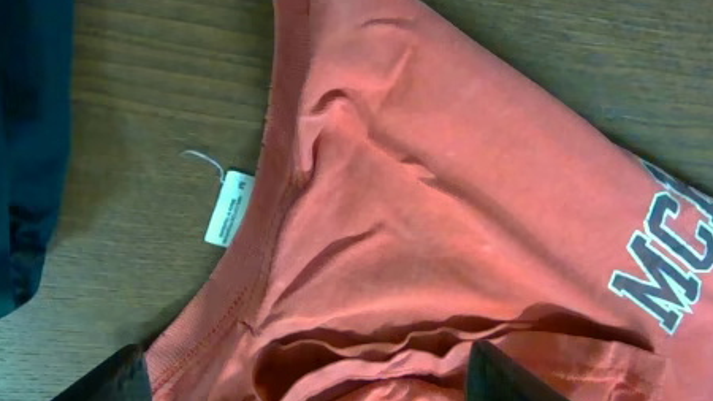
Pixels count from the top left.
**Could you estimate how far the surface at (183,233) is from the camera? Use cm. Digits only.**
20.2

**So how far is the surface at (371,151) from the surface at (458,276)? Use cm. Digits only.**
6.9

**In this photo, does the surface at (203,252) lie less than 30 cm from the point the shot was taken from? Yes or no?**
yes

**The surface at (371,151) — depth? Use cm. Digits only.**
20.0

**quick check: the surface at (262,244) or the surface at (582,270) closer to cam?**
surface at (262,244)

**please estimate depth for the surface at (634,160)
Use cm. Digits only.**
22.3

